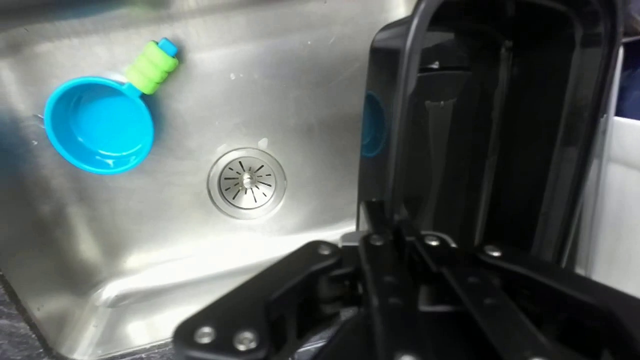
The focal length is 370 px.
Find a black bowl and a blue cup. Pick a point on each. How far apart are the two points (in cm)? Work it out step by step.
Black bowl: pixel (492, 130), depth ≈ 23.9 cm
Blue cup: pixel (100, 125), depth ≈ 46.9 cm
Gap across the image ≈ 39.5 cm
Depth gap = 46.9 − 23.9 = 23.0 cm
Total distance = √(gap across the image² + depth gap²) = √(39.5² + 23.0²) = 45.7 cm
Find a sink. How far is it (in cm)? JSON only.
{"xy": [300, 100], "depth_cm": 51.1}
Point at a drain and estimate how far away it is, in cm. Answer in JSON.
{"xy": [247, 180], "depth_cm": 54.5}
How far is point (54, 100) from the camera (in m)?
0.419
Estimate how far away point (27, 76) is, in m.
0.438
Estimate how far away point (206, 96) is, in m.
0.488
